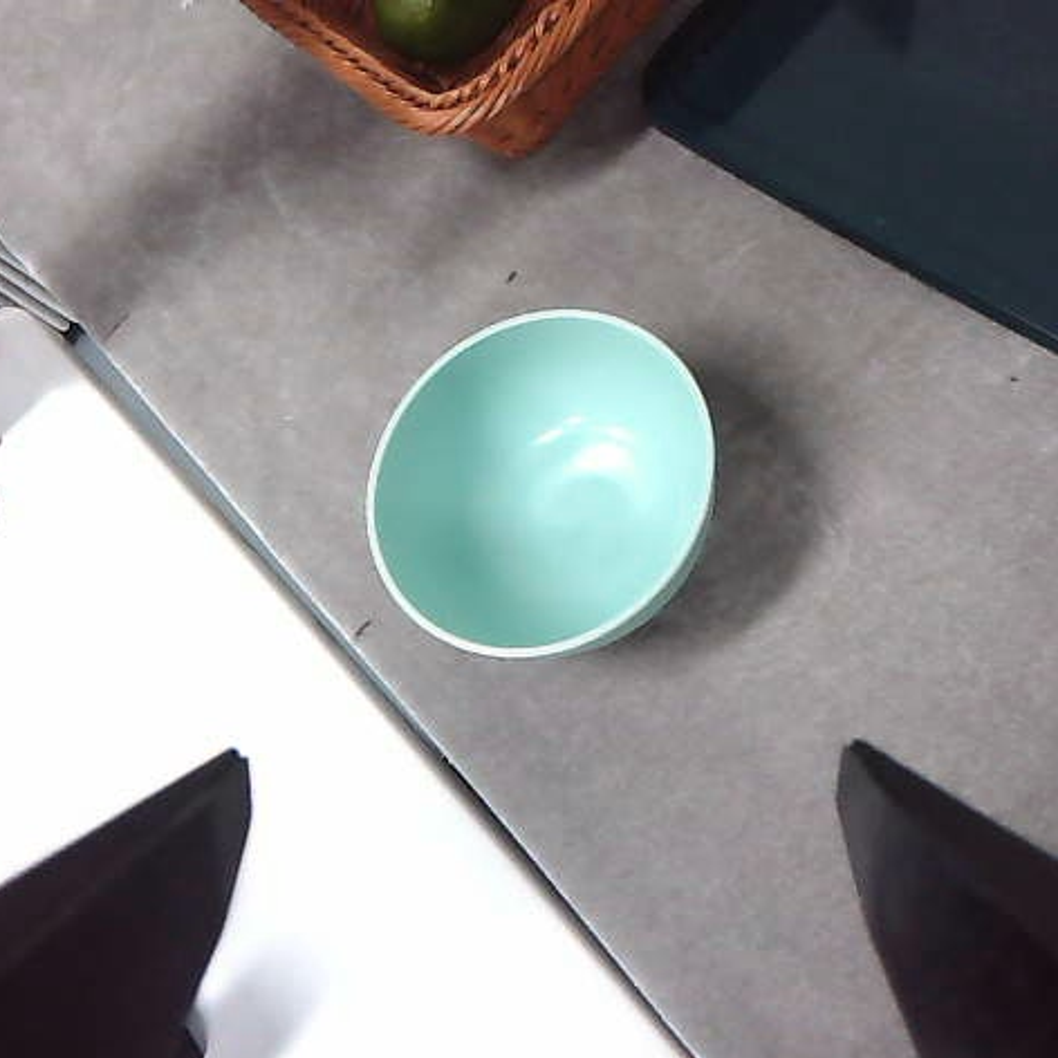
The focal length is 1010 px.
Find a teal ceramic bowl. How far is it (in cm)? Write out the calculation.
Position in the image: (543, 469)
Edges: (541, 312), (541, 655)
Apparent size = 655 − 312 = 343 px
True size ≈ 11.7 cm
Depth = focal length × true size ÷ apparent size = 1010 × 11.7 ÷ 343 = 34.5 cm
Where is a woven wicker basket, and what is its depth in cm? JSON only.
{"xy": [509, 99], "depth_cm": 37.4}
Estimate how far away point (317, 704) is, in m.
0.387
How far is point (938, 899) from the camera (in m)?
0.097
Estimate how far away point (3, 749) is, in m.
0.433
